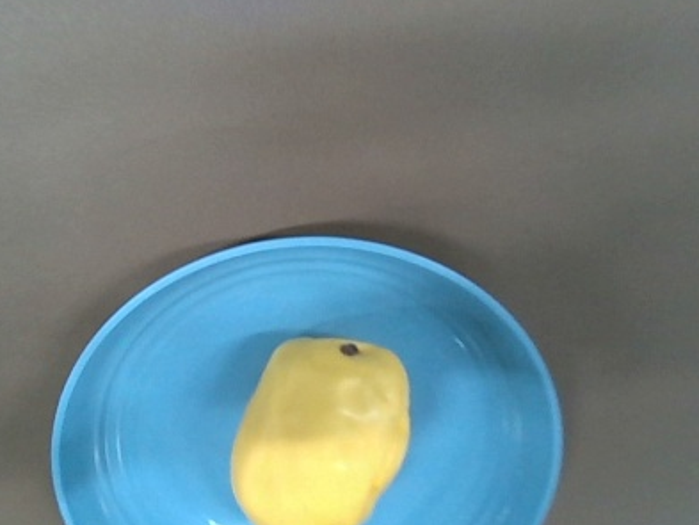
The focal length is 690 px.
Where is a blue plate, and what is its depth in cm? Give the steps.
Location: (160, 387)
Edges: (54, 447), (561, 447)
Apparent size = 561 − 54 = 507 px
Physical size ≈ 19.8 cm
Distance = focal length × physical size / apparent size = 690 × 19.8 / 507 = 26.9 cm
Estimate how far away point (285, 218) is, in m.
0.256
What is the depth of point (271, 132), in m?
0.243
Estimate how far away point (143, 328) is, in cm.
25.9
